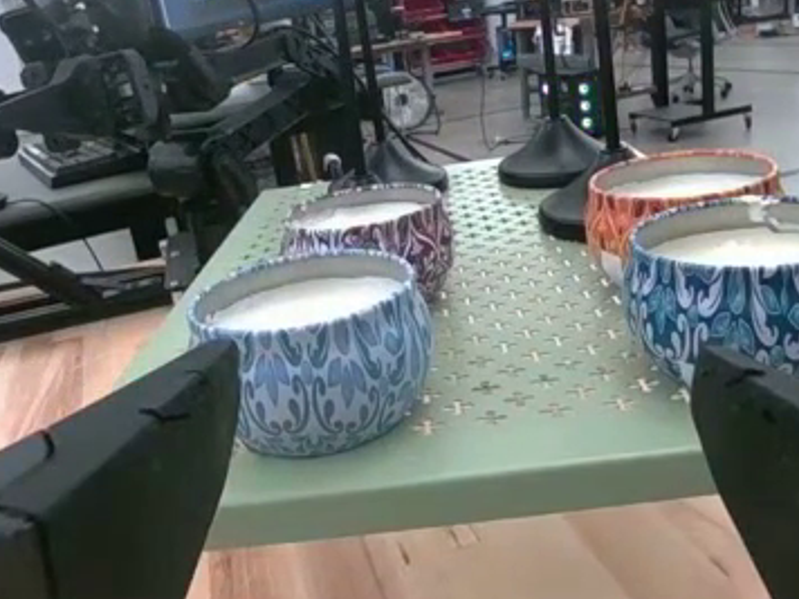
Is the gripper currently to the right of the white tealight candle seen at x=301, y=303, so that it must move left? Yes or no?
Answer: yes
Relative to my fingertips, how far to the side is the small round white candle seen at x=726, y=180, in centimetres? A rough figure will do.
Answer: It's 9 centimetres to the right.
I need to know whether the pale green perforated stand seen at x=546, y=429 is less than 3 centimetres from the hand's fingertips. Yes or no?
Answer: no
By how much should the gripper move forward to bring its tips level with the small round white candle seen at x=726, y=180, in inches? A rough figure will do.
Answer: 5 inches ahead.
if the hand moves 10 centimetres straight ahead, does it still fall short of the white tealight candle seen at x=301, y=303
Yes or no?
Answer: no
